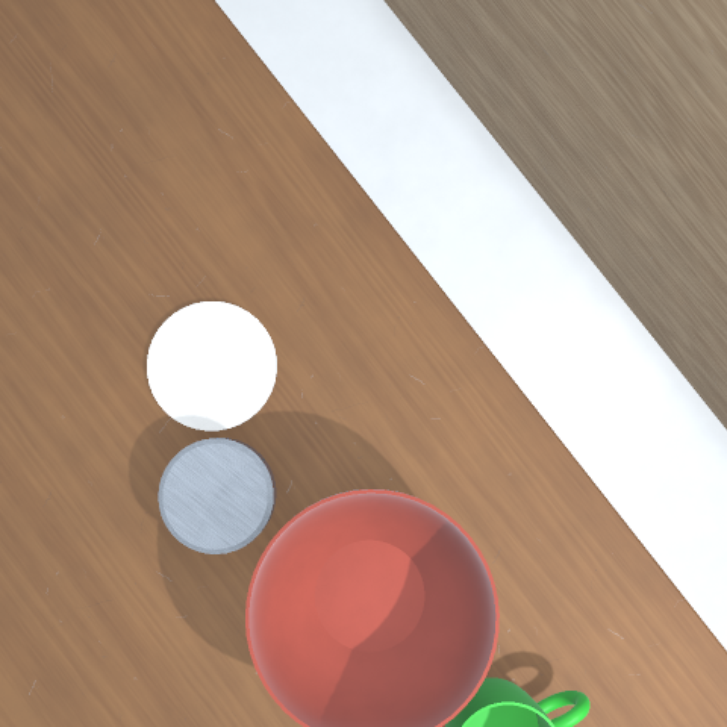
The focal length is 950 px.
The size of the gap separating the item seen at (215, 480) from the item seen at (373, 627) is 2 centimetres.
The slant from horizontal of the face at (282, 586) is 54°.
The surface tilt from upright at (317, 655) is 43°.
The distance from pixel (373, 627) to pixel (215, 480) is 17 centimetres.
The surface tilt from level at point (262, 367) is 0°.
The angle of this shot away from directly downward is 4°.
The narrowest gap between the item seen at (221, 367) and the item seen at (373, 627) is 9 centimetres.
